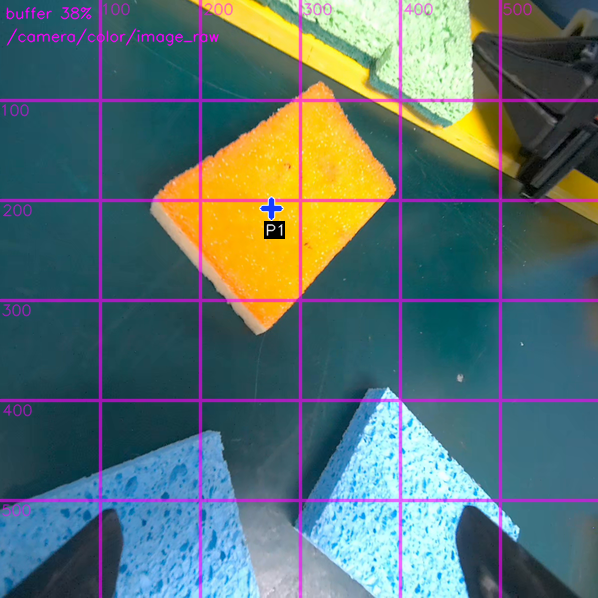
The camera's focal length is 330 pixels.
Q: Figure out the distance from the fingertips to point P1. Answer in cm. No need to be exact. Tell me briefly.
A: approx 11cm
